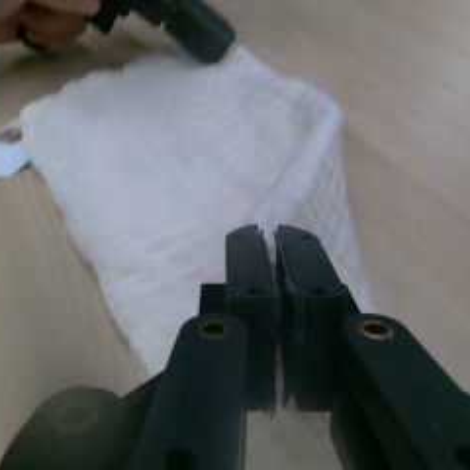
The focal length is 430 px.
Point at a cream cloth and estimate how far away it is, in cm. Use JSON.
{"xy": [183, 151], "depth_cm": 24.0}
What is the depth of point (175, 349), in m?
0.07
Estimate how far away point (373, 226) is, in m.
0.19
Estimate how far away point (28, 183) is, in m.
0.25
